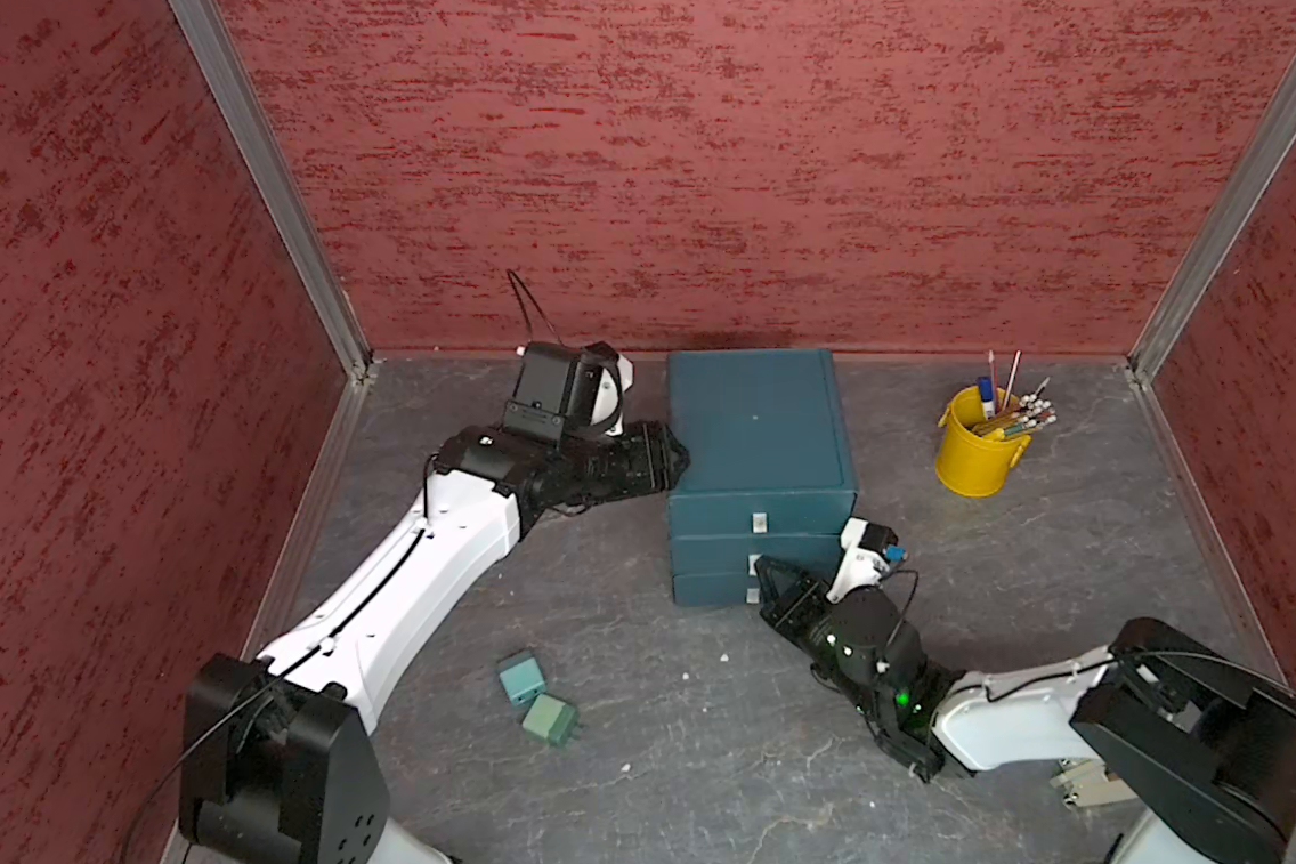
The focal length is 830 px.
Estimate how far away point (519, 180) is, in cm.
103.7
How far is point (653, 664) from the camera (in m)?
0.928
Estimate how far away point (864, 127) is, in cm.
97.9
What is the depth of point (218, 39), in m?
0.884
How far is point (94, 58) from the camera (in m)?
0.744
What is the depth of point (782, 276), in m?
1.158
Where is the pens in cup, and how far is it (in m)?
(1014, 413), 0.956 m
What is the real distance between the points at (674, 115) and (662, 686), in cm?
65.3
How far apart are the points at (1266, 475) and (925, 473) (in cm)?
40.4
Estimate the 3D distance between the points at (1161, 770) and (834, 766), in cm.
44.1
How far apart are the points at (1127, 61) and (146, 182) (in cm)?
104.1
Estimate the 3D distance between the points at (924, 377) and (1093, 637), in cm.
43.5
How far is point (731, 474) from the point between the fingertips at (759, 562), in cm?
11.8
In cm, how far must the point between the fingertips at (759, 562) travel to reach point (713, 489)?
11.9
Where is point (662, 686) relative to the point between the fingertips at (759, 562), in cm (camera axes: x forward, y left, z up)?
3.1, 10.5, -14.2
